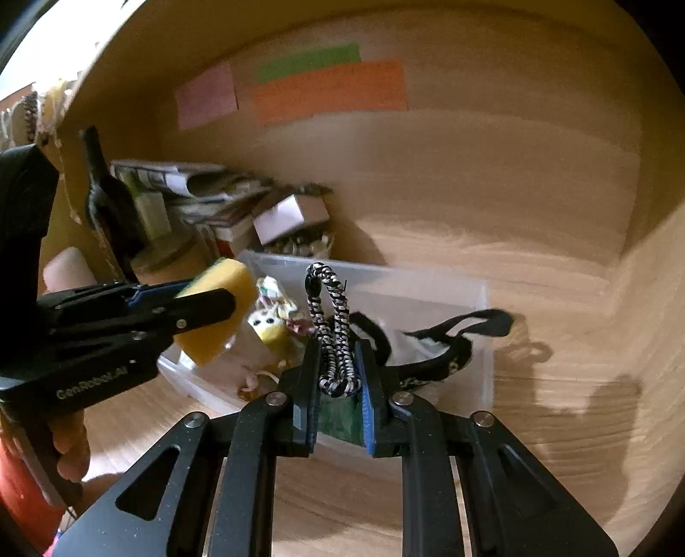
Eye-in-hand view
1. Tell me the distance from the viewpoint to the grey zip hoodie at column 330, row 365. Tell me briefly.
I can't spot any grey zip hoodie.
2. Where in the image do you see a black strap, and how far from the camera (in mm)?
column 454, row 330, 163 mm
